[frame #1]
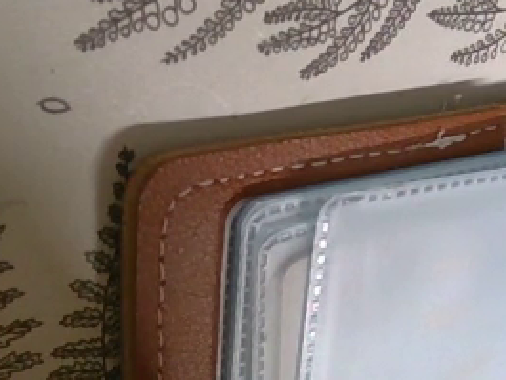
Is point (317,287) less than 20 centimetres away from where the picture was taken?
yes
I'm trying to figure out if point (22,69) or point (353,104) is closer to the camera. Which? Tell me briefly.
Should be point (22,69).
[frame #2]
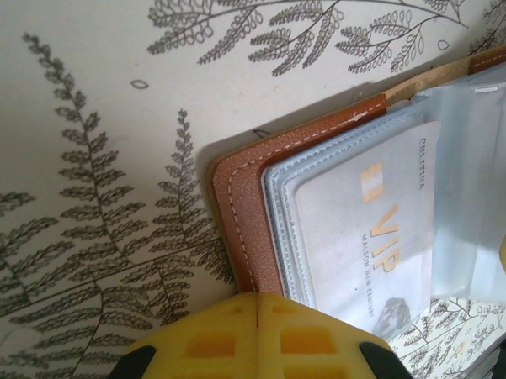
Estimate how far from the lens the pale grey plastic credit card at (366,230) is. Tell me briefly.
10.2 centimetres from the camera.
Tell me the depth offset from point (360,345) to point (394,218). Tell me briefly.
4.5 centimetres, approximately.
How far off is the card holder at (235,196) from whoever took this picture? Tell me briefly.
Estimated at 8.0 centimetres.
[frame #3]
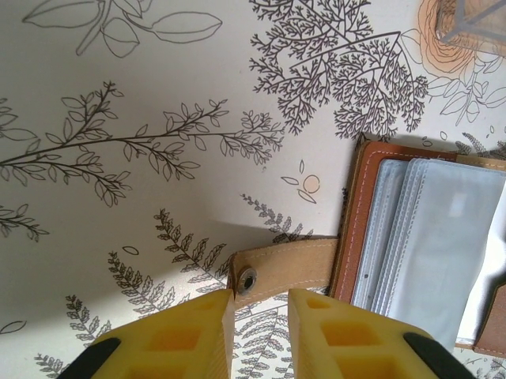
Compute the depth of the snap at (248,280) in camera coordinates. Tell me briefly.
Looks like 11.5 centimetres.
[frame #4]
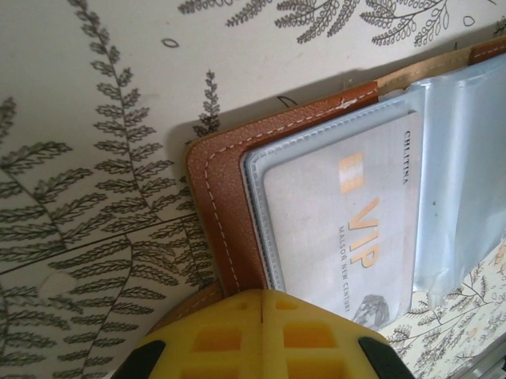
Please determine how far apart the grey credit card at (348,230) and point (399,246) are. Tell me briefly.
It's about 3.3 centimetres.
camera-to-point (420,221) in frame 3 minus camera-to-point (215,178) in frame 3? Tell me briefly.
Point (420,221) in frame 3 is 2.6 centimetres farther back.
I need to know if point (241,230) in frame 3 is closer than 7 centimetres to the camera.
no
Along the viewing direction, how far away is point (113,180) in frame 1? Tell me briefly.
8.1 centimetres or so.
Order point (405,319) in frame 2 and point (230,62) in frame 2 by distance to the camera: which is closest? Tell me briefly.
Should be point (230,62) in frame 2.
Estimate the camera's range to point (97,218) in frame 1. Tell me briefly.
Somewhere near 8.2 centimetres.
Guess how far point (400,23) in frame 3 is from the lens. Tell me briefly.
That's 11.7 centimetres.
